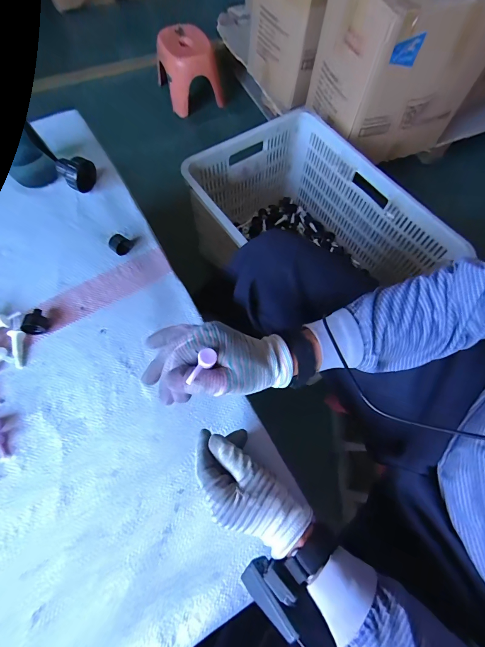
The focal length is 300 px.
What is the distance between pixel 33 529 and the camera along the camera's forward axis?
360mm

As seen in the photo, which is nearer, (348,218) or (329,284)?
(329,284)

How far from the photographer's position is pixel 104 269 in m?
0.50

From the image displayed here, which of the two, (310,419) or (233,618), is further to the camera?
(310,419)

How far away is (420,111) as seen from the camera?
94.5 cm

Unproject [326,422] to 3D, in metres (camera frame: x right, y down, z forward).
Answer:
(0.235, 0.275, 0.832)

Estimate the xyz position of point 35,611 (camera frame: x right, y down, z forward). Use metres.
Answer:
(-0.229, 0.318, 0.330)

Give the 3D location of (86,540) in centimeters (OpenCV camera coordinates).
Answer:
(-18.6, 25.7, 35.5)

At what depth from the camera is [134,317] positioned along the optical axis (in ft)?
1.54

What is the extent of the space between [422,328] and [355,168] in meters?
0.66

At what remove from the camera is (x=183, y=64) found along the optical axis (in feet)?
4.25

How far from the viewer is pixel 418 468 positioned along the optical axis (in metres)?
0.35

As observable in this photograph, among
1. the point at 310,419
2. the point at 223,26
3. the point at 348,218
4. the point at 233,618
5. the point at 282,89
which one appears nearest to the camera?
the point at 233,618

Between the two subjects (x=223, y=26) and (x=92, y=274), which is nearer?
(x=92, y=274)

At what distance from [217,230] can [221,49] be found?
1428 millimetres

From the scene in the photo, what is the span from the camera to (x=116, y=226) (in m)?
0.54

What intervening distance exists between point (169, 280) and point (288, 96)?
3.716 ft

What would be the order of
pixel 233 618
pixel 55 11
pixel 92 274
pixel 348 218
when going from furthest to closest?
pixel 55 11 → pixel 348 218 → pixel 92 274 → pixel 233 618

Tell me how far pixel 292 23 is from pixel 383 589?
1.48m

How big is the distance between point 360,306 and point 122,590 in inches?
16.48

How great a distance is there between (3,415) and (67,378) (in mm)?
93

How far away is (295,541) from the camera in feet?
0.99

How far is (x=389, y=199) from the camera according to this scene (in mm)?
767
